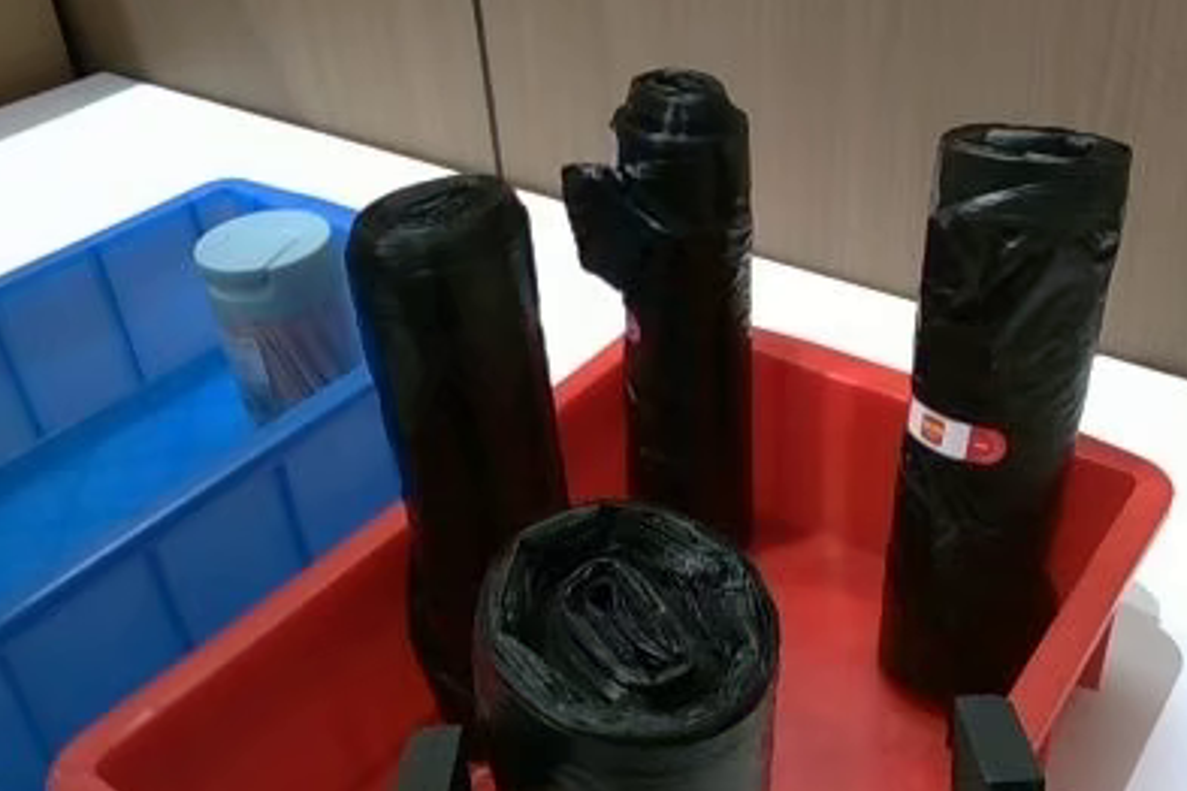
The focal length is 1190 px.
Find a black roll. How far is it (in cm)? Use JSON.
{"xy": [620, 750], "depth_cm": 14.7}
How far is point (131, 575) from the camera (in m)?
0.324
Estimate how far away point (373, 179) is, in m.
0.676
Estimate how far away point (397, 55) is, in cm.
66.2
